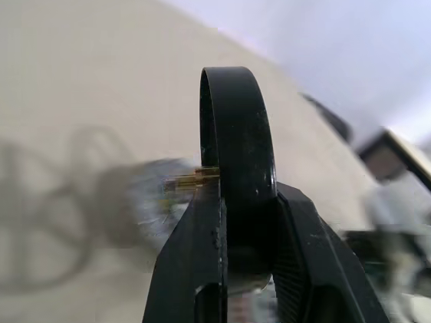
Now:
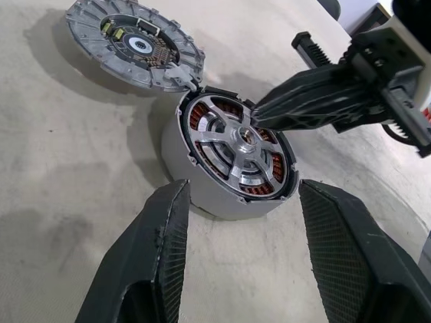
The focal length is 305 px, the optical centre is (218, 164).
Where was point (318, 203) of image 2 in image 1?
on the gripper
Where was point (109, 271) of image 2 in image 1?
on the gripper
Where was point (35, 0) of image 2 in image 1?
[109, 166]
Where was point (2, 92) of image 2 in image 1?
[72, 272]
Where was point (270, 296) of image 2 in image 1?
out of view
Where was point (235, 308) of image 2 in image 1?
out of view
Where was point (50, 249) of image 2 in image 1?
out of view
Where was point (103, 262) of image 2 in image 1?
on the gripper
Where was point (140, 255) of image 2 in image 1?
on the gripper
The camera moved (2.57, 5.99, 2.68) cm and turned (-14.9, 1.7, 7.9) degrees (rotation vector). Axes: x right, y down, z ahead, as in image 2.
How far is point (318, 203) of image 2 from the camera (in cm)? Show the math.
In image 1: it moves with the camera, so can't triangulate
Depth by eye ≈ 8.8 cm
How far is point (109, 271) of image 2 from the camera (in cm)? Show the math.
In image 1: it moves with the camera, so can't triangulate
Depth by eye ≈ 6.3 cm
